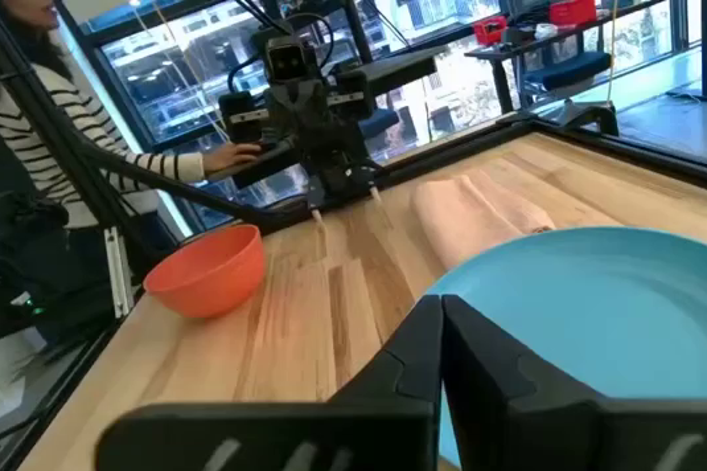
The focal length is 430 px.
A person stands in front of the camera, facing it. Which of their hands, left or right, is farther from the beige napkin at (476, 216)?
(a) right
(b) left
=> (a) right
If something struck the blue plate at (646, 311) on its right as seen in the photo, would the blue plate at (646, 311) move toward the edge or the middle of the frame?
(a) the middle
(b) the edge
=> (a) the middle
